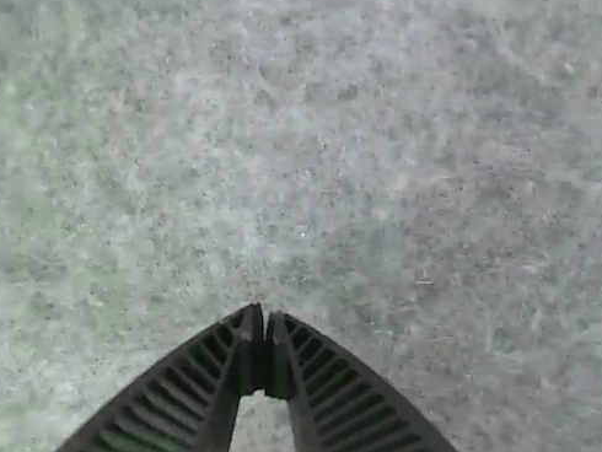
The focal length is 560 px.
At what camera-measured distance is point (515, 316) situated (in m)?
0.151

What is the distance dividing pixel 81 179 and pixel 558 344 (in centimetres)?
13.7

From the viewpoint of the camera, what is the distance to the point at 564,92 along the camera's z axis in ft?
0.518

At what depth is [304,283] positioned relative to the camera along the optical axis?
0.496ft

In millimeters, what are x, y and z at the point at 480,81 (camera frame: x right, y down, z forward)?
(50, -40, 158)

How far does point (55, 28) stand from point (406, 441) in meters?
0.143

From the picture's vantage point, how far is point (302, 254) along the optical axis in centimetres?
15.2

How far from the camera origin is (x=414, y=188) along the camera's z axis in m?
0.155

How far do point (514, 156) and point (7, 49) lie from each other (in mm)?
145

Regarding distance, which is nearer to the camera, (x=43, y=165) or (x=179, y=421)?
(x=179, y=421)

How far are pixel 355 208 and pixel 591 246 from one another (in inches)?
2.54

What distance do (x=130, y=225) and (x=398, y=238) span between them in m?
0.074

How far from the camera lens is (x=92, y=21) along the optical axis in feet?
0.521

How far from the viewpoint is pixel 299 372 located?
10.9 centimetres

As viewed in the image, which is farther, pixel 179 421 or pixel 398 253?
pixel 398 253

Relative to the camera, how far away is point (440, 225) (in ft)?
0.503

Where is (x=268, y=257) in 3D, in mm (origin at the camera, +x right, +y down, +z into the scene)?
(-9, 9, 152)

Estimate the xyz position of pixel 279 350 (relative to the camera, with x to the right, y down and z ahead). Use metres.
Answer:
(-0.005, 0.027, 0.119)

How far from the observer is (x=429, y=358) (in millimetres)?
149

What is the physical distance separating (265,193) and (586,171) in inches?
3.48
